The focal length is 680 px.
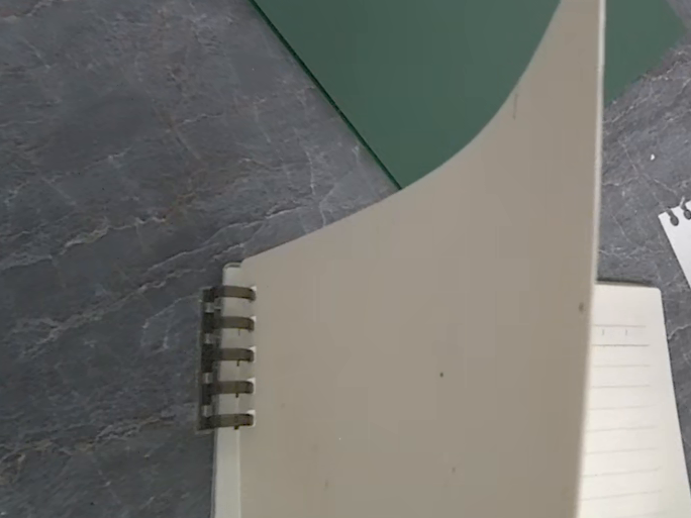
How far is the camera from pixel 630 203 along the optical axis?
29.9 centimetres

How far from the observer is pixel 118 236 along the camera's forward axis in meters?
0.254

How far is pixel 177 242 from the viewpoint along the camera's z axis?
0.257 meters

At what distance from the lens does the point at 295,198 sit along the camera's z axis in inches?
10.57

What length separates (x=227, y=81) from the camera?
27.5 cm

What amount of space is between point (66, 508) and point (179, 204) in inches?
3.66

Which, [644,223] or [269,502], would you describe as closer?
[269,502]

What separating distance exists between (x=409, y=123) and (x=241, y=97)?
63 mm

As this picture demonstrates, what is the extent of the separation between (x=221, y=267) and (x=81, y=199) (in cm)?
4.6

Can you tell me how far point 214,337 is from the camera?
0.768ft

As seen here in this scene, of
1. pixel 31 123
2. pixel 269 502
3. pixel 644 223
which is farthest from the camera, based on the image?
pixel 644 223

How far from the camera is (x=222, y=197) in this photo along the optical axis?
0.865 feet

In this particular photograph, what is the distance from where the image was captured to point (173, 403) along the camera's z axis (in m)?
0.243

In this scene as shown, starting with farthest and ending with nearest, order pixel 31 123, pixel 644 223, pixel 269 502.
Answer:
pixel 644 223, pixel 31 123, pixel 269 502

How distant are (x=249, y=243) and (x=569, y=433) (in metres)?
0.189

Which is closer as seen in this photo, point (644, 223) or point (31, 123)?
point (31, 123)

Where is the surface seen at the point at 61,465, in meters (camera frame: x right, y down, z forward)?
(-0.078, 0.057, 0.234)

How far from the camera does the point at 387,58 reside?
290 millimetres

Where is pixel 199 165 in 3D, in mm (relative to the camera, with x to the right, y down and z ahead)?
(-47, -31, 265)

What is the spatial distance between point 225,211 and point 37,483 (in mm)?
93

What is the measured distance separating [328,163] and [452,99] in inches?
2.38

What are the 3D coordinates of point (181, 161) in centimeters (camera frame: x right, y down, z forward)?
(-5.2, -3.2, 26.4)
